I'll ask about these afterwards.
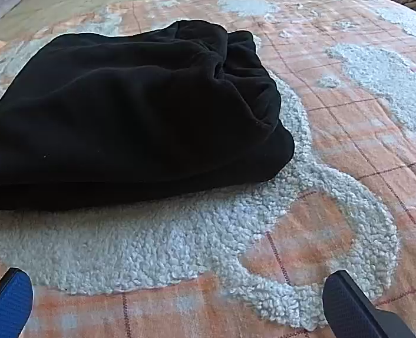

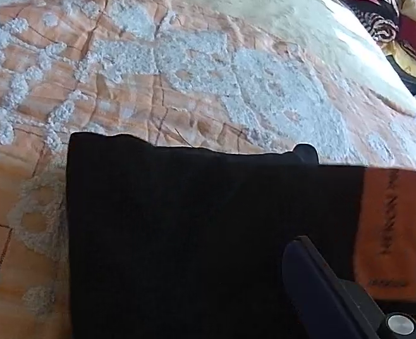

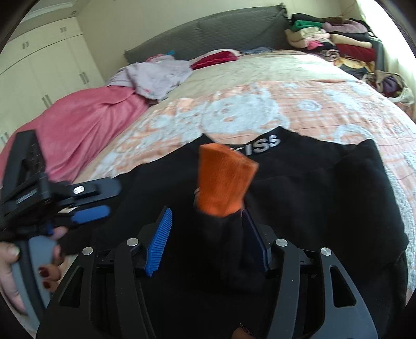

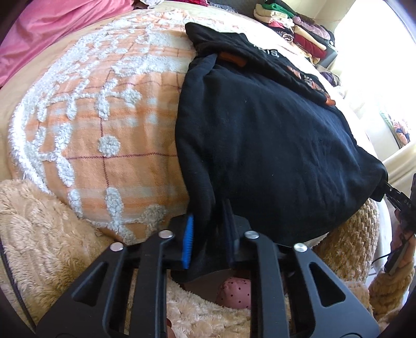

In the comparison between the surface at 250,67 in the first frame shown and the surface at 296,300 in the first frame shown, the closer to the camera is the surface at 296,300 in the first frame shown.
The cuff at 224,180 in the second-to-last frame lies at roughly 5.4 in from the camera.
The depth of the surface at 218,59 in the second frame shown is 18.6 in.
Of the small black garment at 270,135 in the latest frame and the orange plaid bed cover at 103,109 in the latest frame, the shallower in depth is the orange plaid bed cover.
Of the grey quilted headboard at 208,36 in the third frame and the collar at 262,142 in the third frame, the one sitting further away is the grey quilted headboard.
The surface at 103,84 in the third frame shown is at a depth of 80.7 in.
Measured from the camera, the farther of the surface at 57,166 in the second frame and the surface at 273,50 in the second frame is the surface at 273,50 in the second frame.
